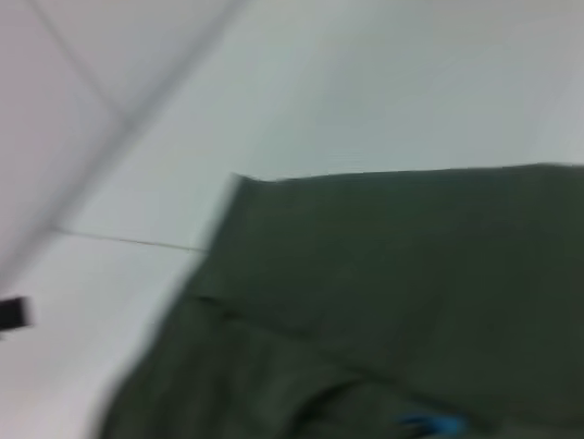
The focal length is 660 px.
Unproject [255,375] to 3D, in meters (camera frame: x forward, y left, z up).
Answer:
(0.494, 0.028, -0.117)

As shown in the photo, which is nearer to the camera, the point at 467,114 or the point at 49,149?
the point at 467,114

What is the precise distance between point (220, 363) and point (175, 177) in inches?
13.17

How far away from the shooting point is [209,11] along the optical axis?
1045 mm

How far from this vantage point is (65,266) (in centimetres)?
78.5

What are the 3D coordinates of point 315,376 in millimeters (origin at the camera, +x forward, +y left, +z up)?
(464, -17, -111)

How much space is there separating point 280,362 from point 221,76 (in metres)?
0.56

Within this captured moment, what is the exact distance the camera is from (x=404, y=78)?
2.311ft

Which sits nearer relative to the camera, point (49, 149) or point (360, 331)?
point (360, 331)

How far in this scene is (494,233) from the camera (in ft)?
1.55

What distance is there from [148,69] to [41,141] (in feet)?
0.65

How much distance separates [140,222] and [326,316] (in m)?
0.34

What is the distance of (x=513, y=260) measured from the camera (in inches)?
17.68

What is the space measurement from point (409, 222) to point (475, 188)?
5.7cm

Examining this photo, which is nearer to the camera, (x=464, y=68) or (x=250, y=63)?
(x=464, y=68)

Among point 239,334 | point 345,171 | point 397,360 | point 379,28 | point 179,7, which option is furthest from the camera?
point 179,7

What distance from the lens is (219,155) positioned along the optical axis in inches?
30.92

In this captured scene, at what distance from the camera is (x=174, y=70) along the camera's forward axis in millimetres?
1005

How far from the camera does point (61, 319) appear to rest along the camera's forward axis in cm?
70.8

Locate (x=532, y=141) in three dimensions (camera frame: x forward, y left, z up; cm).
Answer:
(53.9, -19.5, 6.4)

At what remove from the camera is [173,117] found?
0.93m

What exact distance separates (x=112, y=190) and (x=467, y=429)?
0.61 metres

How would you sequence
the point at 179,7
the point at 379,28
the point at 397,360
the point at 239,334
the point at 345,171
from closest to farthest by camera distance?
the point at 397,360
the point at 239,334
the point at 345,171
the point at 379,28
the point at 179,7
